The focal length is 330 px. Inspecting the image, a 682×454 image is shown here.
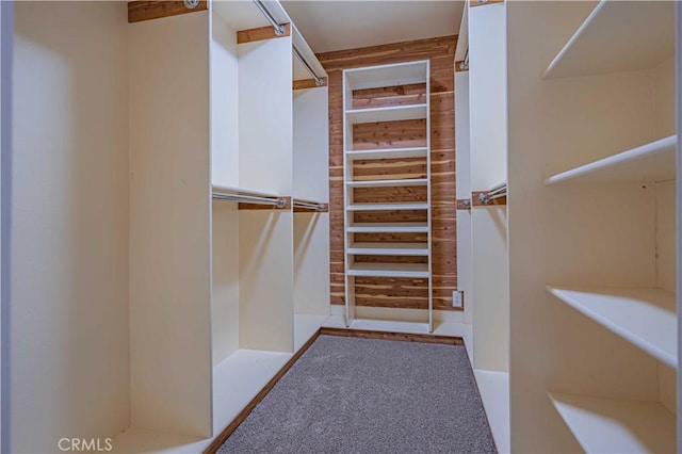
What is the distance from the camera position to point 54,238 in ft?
3.67

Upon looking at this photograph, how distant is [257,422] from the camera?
1462 mm

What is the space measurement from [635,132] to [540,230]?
1.38 ft

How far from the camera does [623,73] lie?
108 cm

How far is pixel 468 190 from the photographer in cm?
267

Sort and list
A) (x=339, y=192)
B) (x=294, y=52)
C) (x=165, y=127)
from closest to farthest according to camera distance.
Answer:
(x=165, y=127), (x=294, y=52), (x=339, y=192)

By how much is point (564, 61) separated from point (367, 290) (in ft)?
7.29

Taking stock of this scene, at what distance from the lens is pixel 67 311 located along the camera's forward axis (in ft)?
3.81

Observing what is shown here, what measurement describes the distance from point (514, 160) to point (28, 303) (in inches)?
65.6

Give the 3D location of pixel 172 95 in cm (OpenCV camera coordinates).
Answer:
(-70, -55, 139)

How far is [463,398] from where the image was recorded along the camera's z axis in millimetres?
1631

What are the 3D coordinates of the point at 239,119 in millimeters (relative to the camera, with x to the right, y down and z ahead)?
(-667, -702, 2186)

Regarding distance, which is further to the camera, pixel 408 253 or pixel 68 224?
pixel 408 253

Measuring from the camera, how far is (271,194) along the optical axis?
2.00m

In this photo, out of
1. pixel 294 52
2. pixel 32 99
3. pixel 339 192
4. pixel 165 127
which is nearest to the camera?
pixel 32 99

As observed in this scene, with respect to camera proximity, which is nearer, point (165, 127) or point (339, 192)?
point (165, 127)

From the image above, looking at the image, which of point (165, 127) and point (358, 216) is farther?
point (358, 216)

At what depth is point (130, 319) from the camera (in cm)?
141

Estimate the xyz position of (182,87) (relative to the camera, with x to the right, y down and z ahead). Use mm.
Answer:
(-653, -574, 1375)

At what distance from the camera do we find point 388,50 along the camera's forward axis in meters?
2.87

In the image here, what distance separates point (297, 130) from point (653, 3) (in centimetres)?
250

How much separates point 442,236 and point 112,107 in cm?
232

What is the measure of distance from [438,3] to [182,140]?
2040 mm
